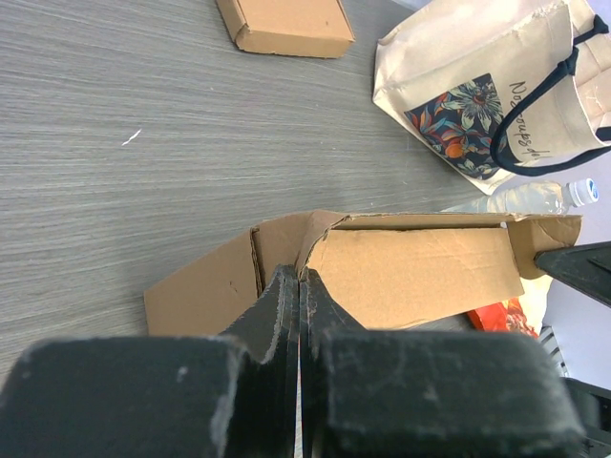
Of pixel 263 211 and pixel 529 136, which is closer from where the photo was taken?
pixel 263 211

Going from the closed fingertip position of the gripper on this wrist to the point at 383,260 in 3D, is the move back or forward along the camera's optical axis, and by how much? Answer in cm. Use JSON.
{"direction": "forward", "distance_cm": 6.2}

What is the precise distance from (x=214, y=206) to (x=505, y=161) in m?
0.434

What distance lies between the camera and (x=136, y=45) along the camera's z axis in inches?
14.35

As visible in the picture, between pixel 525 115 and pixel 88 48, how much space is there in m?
0.520

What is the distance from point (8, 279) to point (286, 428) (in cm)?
27.1

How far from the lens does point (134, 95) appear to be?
1.139 ft

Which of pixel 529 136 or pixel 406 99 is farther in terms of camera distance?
pixel 406 99

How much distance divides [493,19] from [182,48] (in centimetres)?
39.6

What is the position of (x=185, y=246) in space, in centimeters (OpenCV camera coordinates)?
(-10.8, 1.4, 33.6)

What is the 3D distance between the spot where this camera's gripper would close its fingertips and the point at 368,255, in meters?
0.067

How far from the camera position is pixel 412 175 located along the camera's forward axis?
1.965 ft

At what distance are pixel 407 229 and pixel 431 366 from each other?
21.2 cm

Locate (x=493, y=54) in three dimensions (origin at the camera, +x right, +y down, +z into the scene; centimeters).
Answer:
(24.8, -23.4, 49.3)

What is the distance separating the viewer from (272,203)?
41.0cm

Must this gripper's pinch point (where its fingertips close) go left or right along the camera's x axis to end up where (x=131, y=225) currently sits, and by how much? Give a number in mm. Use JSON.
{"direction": "left", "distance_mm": 143}

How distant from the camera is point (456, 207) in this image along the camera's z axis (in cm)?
60.3

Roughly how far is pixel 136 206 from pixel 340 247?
0.208 m

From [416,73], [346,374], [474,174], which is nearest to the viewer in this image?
[346,374]

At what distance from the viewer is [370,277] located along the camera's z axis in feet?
0.662

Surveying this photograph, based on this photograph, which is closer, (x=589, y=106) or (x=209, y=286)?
(x=209, y=286)

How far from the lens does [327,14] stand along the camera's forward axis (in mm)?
521

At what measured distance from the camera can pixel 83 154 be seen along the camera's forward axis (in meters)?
0.306

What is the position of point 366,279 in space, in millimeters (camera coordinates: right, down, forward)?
(32, 26, 200)

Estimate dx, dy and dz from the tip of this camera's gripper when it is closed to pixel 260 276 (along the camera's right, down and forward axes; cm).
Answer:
(-1.8, 0.3, 2.4)

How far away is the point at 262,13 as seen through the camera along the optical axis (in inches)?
17.28

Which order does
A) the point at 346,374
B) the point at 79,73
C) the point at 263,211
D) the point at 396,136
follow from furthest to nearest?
the point at 396,136, the point at 263,211, the point at 79,73, the point at 346,374
